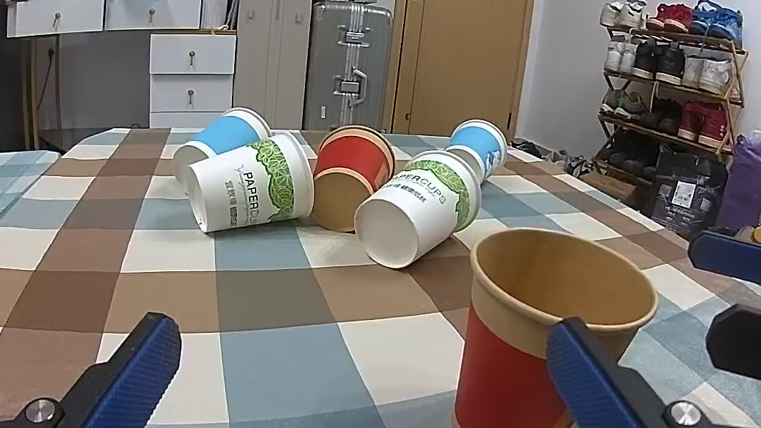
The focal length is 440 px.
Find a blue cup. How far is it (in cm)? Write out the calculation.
Location: (479, 142)
Endpoints: (459, 125), (499, 165)
Size in pixels = sqrt((499 - 459)**2 + (165 - 125)**2) = 57 px
Real size ~ 7.0 cm
Depth = focal length * real size / size in pixels = 440 * 7.0 / 57 = 54.0 cm
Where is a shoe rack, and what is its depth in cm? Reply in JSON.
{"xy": [733, 96], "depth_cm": 134.6}
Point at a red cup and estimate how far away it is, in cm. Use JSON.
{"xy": [356, 158], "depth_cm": 38.6}
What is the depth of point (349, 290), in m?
0.294
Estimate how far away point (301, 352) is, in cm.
22.9
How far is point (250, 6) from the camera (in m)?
1.639
